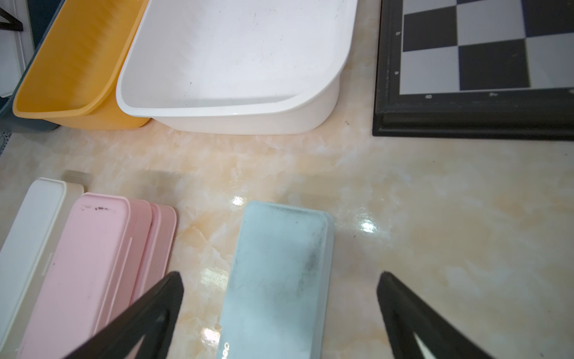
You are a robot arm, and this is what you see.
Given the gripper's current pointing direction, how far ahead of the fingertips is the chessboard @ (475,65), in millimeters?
95 mm
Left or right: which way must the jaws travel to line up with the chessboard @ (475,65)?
Right
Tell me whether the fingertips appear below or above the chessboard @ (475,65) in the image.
Below
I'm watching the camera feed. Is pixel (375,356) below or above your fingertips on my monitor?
Below
